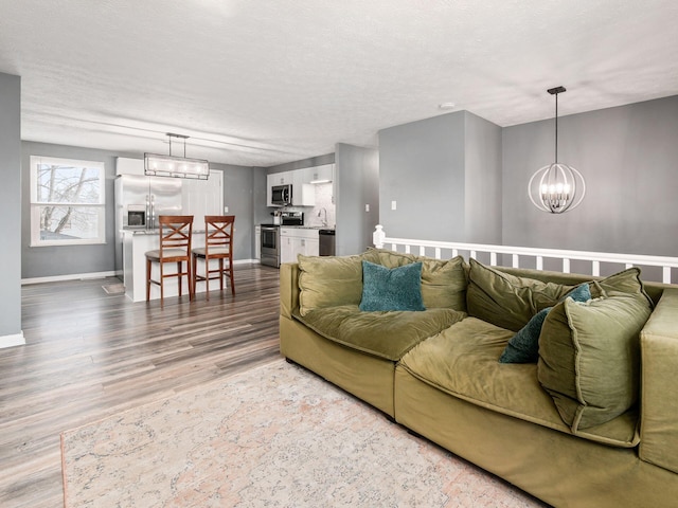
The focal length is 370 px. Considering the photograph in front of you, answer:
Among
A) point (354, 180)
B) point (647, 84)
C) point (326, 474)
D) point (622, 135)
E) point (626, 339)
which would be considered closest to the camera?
point (626, 339)

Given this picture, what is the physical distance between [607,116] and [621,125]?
0.61 ft

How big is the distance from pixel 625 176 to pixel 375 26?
364 cm

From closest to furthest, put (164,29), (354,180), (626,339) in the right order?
1. (626,339)
2. (164,29)
3. (354,180)

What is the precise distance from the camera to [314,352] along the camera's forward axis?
2.56 meters

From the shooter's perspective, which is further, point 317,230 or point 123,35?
point 317,230

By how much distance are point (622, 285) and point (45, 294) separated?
6.61m

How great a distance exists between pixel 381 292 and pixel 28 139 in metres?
6.62

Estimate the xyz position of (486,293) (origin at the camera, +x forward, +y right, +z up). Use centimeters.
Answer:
(233, 94, -25)

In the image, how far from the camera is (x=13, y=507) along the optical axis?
4.78 feet

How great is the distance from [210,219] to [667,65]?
17.0 ft

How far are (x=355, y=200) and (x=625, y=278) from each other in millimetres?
4924

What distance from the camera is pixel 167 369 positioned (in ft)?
8.98

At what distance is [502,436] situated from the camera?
60.1 inches

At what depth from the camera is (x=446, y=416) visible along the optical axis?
172cm

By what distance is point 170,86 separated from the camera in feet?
11.6

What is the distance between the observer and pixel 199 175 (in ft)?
19.0

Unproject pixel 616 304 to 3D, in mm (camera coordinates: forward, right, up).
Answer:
(1464, 1110, -202)

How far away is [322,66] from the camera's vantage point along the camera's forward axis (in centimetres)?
309

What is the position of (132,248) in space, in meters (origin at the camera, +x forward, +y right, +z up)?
(4.93, -2.78, 0.08)

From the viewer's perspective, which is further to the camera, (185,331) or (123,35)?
(185,331)

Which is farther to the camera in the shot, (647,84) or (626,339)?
(647,84)

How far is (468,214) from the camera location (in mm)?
4449
